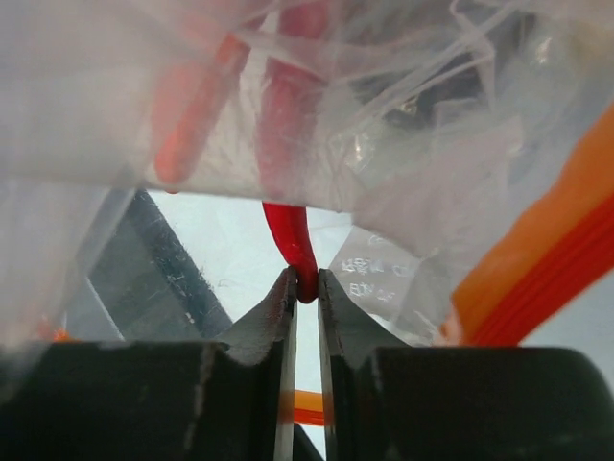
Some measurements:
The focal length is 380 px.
how far away is the point at (444, 208) from the camera in this shot
In centimeters, please.
Approx. 17.1 cm
For the log: distance between the point at (152, 226) and the point at (136, 285)? In centimeters, please.
Approx. 6.9 cm
Depth estimate for the point at (162, 302), please. In centimeters, please.
Approx. 32.5 cm
What's farther from the viewpoint: the point at (104, 419) or the point at (152, 226)?
The point at (152, 226)
Who's closer to the camera, the point at (484, 405) or the point at (379, 184)?
The point at (484, 405)
How far are the point at (484, 405) and the point at (104, 419) from each other? In centimeters, please.
Approx. 3.1 cm
